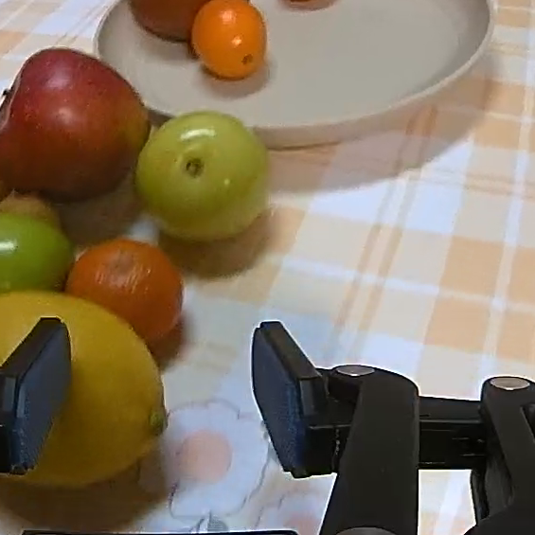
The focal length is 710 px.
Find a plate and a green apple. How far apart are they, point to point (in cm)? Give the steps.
Plate: at (400, 26), depth: about 34.7 cm
Green apple: at (200, 171), depth: about 24.1 cm
Difference across the image: about 13.4 cm
Depth difference = 34.7 - 24.1 = 10.6 cm
Distance = sqrt(difference across the image^2 + depth difference^2) = sqrt(13.4^2 + 10.6^2) = 17.1 cm
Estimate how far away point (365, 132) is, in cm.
27.1
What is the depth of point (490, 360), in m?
0.199
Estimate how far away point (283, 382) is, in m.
0.111
